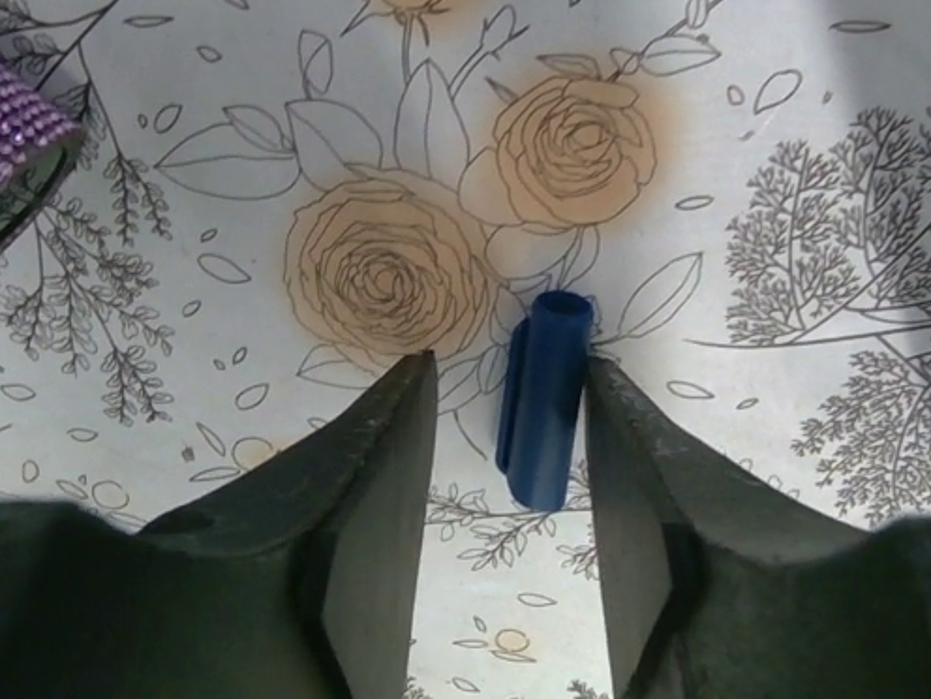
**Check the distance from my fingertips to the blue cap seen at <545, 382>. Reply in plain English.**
Right now, the blue cap seen at <545, 382> is 0.8cm from the gripper tips.

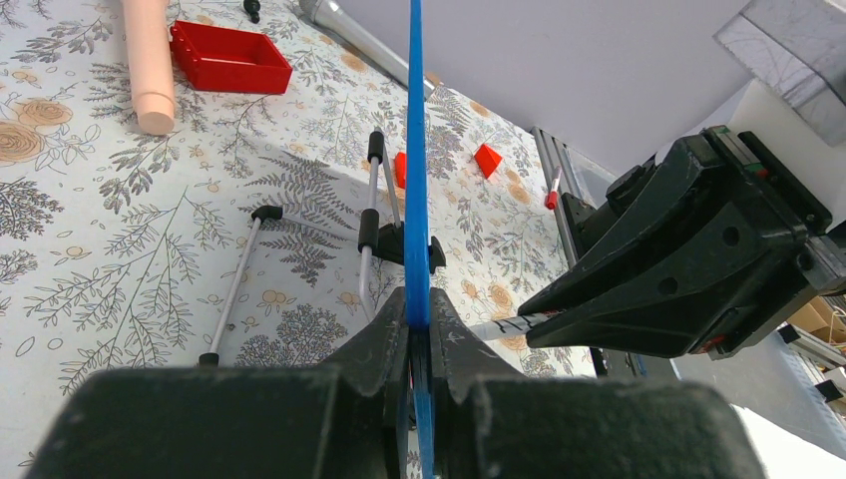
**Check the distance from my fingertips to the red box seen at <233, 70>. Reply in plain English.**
Right now, the red box seen at <233, 70> is 37.6cm from the gripper tips.

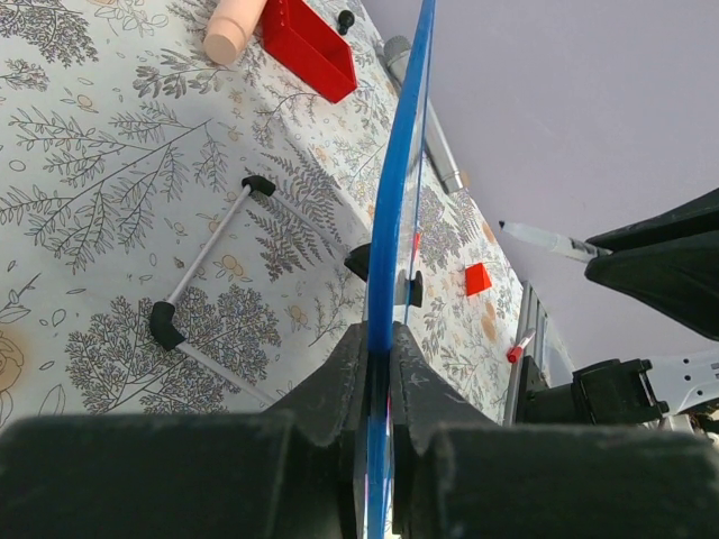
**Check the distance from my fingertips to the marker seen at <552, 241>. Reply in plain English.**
Right now, the marker seen at <552, 241> is 14.0cm from the gripper tips.

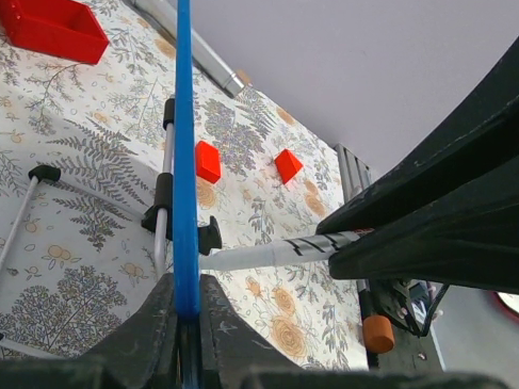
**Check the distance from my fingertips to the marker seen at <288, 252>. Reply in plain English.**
Right now, the marker seen at <288, 252> is 4.6cm from the gripper tips.

